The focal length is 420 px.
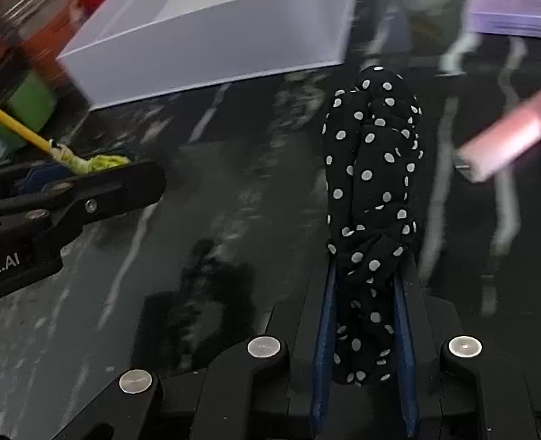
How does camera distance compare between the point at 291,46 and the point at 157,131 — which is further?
the point at 157,131

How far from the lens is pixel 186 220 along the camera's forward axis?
0.22m

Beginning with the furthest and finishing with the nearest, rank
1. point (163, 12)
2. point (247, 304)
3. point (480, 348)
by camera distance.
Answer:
point (163, 12) > point (247, 304) > point (480, 348)

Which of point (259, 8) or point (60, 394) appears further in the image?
point (259, 8)

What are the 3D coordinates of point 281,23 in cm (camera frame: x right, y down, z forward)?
(0.3, -11.2, 22.6)

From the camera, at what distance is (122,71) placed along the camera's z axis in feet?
0.96

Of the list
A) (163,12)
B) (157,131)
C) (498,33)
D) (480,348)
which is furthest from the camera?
(163,12)

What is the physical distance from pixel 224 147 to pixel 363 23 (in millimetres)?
126

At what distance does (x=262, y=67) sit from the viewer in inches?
10.23

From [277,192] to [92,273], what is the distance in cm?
12.0

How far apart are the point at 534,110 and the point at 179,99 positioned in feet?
0.75

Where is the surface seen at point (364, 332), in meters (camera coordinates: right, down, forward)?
(0.023, 0.030, 0.106)

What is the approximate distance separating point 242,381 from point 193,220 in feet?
0.50

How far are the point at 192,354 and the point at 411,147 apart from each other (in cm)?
12.7

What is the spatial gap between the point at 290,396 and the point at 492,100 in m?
0.18

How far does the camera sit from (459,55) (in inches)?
8.11

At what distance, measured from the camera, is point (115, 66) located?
11.39 inches

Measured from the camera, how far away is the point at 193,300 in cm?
19.4

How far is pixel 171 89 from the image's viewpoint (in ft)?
0.98

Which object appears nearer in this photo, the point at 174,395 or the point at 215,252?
the point at 174,395

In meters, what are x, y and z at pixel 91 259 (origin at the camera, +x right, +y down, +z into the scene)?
(-0.108, 0.026, 0.238)

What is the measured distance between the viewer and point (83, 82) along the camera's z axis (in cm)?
31.4

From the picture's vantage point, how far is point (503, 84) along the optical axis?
0.18 m
